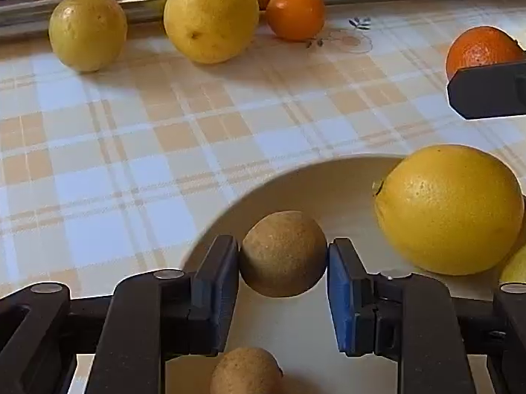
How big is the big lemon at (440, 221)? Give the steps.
Real span ≈ 5.5 cm
Edge pixels: (407, 258), (496, 159)
Span in the image = √((496 − 407)² + (258 − 159)²) = 133 px
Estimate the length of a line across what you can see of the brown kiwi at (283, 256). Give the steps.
Real span ≈ 2.3 cm
Edge pixels: (283, 211), (283, 296)
Span in the image = 296 − 211 = 85 px
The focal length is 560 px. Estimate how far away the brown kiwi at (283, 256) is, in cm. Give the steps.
Distance from the camera = focal length × real span / span in the image = 560 × 2.3 / 85 = 15.2 cm
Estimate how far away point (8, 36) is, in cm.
31.6
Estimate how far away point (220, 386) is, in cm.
16.7
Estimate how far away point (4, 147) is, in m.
0.260
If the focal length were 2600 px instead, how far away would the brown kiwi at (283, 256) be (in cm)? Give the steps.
Distance from the camera = focal length × real span / span in the image = 2600 × 2.3 / 85 = 70.4 cm
